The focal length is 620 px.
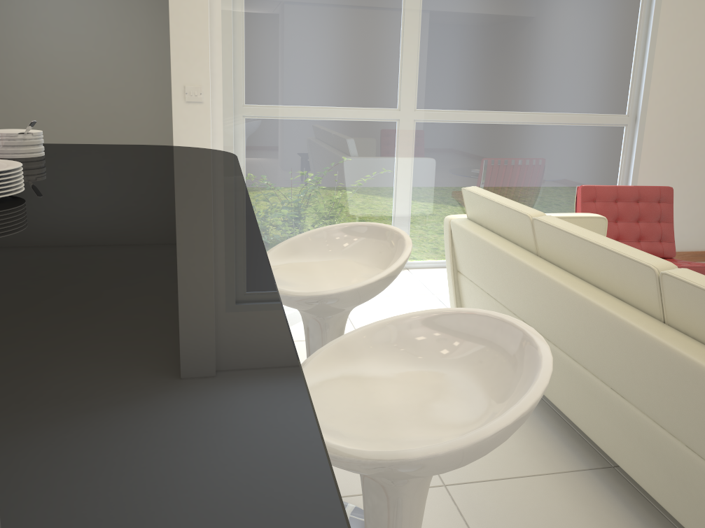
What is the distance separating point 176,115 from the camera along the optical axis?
13.8 ft

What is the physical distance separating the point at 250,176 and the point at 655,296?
3248mm

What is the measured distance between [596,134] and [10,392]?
5316 mm

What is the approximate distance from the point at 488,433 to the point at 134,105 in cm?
811

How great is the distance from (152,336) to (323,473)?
0.23 meters

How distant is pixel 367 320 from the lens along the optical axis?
3903mm

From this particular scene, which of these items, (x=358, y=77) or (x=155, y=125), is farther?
(x=155, y=125)

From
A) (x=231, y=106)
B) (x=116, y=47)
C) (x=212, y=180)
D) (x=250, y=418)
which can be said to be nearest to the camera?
(x=250, y=418)

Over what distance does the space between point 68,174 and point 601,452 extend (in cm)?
226

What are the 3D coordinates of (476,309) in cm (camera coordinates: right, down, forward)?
(24, 9, 120)

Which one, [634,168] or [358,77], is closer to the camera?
[358,77]

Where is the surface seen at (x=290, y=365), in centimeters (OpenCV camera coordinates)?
(-5, 7, 46)

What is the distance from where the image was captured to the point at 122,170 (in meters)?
1.41

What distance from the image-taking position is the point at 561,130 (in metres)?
5.00

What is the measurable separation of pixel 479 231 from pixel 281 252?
149 cm

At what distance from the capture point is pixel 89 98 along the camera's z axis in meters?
7.87

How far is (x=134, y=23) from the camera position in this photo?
773 cm

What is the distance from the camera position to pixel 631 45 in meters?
4.93

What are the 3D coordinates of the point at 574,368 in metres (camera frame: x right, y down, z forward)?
(0.83, 0.39, 2.35)

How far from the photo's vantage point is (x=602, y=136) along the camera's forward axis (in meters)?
5.10

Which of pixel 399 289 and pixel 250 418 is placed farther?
pixel 399 289

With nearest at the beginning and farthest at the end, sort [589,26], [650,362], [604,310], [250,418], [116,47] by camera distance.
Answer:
[250,418] < [650,362] < [604,310] < [589,26] < [116,47]

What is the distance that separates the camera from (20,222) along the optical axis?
88 centimetres
